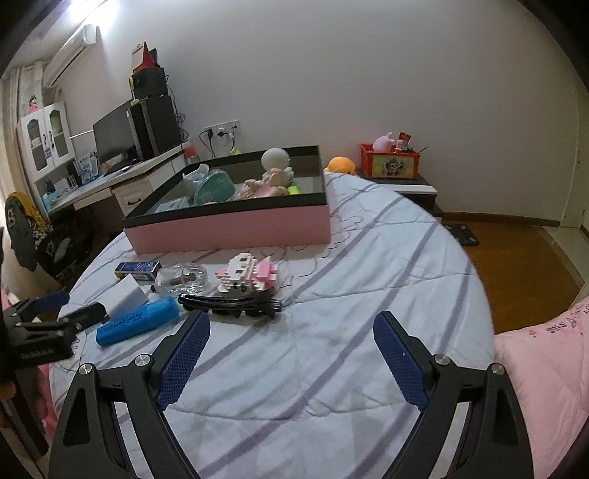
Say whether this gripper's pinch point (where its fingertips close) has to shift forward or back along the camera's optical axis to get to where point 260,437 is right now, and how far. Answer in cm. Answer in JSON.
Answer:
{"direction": "back", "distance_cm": 3.0}

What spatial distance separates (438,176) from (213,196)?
154.4 centimetres

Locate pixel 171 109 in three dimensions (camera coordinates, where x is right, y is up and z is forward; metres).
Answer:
(-0.733, 0.881, 1.062)

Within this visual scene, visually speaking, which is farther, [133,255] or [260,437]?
[133,255]

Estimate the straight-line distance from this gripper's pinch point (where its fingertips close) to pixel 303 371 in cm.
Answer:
4.2

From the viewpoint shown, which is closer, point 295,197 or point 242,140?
point 295,197

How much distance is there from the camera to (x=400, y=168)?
3.569 feet

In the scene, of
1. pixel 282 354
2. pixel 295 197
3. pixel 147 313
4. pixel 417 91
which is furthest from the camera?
pixel 417 91

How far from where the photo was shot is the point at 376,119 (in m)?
1.114

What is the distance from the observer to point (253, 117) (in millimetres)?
1185

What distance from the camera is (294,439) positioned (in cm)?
9.7

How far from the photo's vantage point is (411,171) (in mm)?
1085

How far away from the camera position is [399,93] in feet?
3.232

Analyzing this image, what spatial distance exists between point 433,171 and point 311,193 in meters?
1.497

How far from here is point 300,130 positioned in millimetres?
1215

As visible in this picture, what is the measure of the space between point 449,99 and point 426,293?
1.550m

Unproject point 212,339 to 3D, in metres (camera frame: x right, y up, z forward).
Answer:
(-0.061, -0.068, 0.162)

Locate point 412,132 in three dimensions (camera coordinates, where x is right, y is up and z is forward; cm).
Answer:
(76.7, 75.0, 112.0)

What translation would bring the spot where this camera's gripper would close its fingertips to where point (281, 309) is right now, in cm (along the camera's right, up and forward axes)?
(-0.8, -0.9, 4.7)

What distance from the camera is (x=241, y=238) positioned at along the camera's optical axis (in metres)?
0.248

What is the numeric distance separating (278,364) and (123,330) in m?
0.148

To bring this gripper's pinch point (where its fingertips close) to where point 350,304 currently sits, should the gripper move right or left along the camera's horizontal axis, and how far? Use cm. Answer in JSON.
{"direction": "right", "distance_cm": 4.7}

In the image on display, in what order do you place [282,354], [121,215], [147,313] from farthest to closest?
[121,215], [147,313], [282,354]

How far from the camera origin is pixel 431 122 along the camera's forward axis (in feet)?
3.451

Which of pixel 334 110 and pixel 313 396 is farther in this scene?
pixel 334 110

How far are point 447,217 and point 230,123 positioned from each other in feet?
5.479

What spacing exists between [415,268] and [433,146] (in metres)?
1.444
